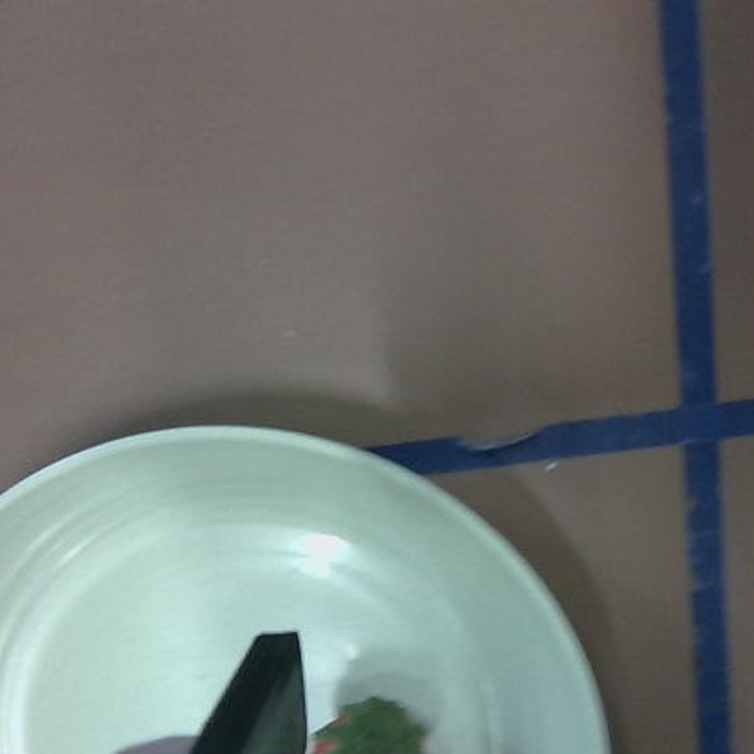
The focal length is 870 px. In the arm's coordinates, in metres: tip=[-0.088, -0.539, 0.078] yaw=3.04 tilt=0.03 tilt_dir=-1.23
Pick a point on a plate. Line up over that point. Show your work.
Plate: at (84, 623)
Where the gripper would land: (551, 531)
Gap right in the picture ≈ -0.128 m
Gap up in the picture ≈ -0.023 m
Picture right, in the arm's axes = (cos(yaw), sin(yaw)) = (cos(3.04), sin(3.04)) = (-0.995, 0.101)
Picture up, in the arm's axes = (-sin(yaw), cos(yaw)) = (-0.101, -0.995)
Move = gap right × picture right + gap up × picture up = -0.128 × (-0.995, 0.101) + (-0.023) × (-0.101, -0.995) = (0.130, 0.010) m
Goal = tip + move = (-0.088, -0.539) + (0.130, 0.010) = (0.042, -0.529) m
Distance to move = √(0.130² + 0.010²) = 0.130 m
Already lined up (within 0.02 m)? 0.130 ≥ 0.02, so no
